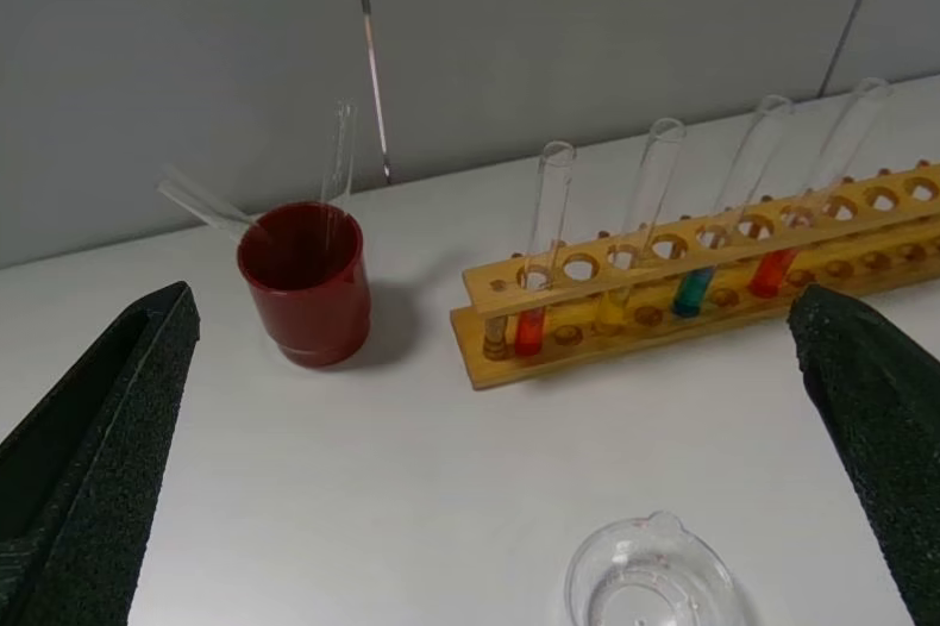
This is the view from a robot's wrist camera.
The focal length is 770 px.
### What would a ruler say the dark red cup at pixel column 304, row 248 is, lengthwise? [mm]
About 110 millimeters.

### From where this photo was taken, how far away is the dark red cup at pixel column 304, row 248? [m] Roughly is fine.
About 0.53 meters.

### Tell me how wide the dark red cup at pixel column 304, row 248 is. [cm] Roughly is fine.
About 7 centimeters.

